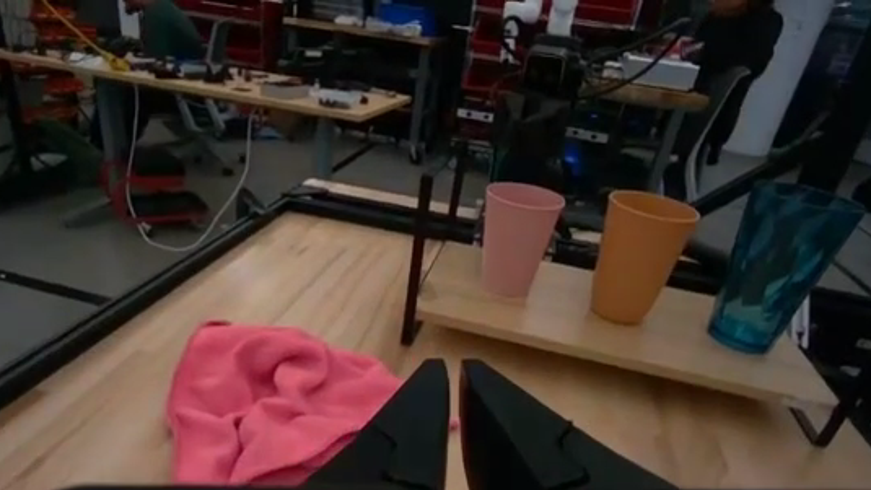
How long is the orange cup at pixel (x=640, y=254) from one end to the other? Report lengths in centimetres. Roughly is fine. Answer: 14
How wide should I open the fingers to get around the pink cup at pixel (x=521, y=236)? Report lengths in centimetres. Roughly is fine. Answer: 7
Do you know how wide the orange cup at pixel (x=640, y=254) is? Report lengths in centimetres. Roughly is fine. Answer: 7
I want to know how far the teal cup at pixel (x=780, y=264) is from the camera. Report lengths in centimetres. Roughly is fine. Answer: 49
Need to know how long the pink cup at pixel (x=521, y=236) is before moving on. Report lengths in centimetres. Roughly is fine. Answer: 13
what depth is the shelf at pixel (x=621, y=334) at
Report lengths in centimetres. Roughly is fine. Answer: 54
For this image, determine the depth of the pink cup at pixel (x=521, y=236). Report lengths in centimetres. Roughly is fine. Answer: 54
